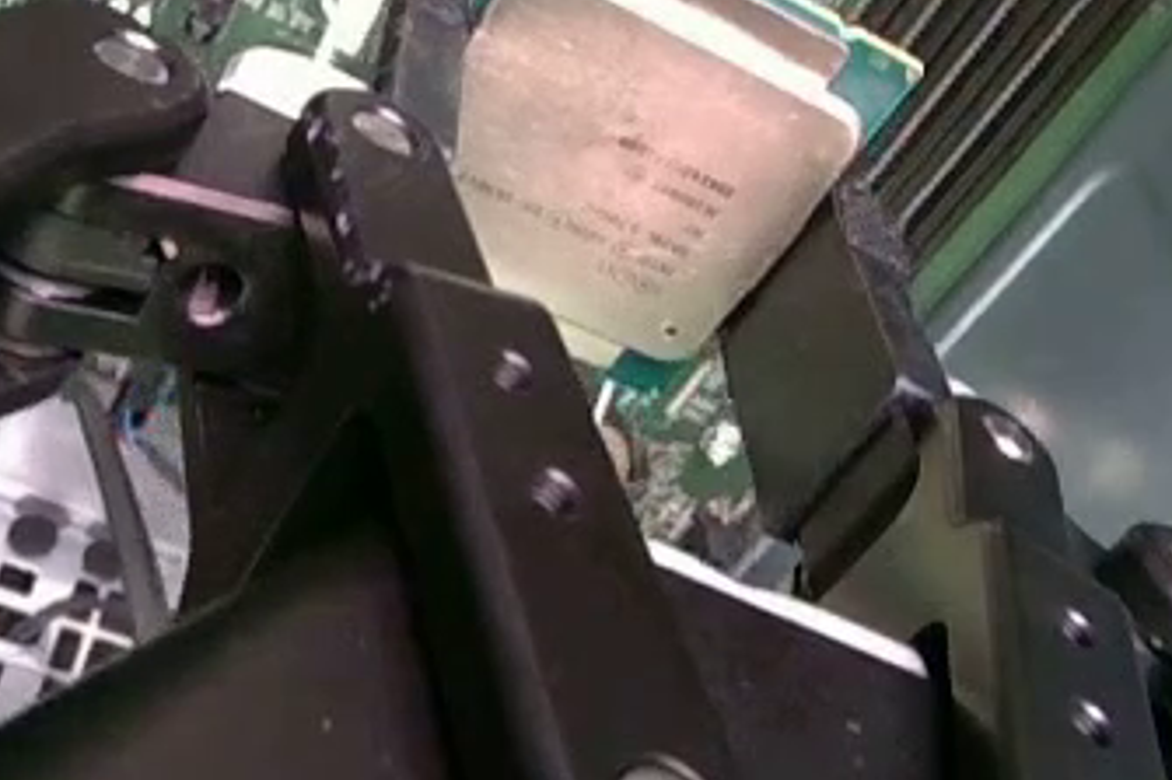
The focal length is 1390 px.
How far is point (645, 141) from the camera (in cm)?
14.8
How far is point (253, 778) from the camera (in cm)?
6.3
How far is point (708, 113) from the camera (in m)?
0.15
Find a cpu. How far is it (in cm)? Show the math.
Location: (652, 176)
Opposite edges: (470, 40), (801, 230)
Apparent span = sqrt((801 - 470)^2 + (230 - 40)^2) = 382 px
Physical span: about 4.2 cm
Depth = focal length * physical span / apparent span = 1390 * 4.2 / 382 = 15.3 cm
